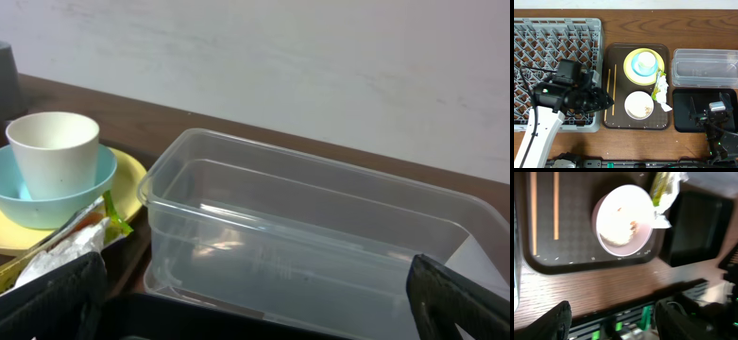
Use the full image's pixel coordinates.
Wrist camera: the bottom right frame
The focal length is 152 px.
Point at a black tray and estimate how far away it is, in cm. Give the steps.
Position in the image: (692, 223)
Edge pixels: (688, 263), (705, 194)
Size in pixels = sqrt((705 - 688)^2 + (263 - 194)^2) = 71 px
Actual size: about 20.0 cm
Depth = focal length * actual size / size in pixels = 152 * 20.0 / 71 = 42.8 cm
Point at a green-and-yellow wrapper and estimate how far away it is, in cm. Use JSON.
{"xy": [664, 190], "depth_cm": 27.7}
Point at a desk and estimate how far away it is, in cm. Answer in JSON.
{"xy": [600, 284], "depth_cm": 33.4}
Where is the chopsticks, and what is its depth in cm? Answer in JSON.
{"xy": [533, 214], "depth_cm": 21.9}
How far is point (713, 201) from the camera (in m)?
0.450
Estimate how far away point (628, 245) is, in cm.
30.3
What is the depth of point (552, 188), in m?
0.222
